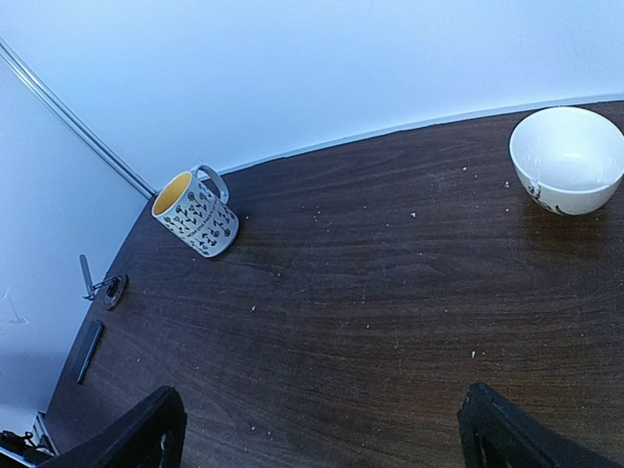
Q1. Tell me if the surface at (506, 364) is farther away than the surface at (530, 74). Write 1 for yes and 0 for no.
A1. 0

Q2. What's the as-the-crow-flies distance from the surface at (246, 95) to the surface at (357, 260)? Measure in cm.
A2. 35.7 cm.

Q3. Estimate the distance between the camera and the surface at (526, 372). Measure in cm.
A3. 20.8 cm.

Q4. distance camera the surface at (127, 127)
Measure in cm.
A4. 69.4 cm.

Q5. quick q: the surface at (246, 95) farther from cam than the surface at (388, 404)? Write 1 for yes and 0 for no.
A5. 1

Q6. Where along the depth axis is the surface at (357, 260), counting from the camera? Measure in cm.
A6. 36.7 cm.

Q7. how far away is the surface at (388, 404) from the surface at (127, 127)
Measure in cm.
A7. 79.9 cm.

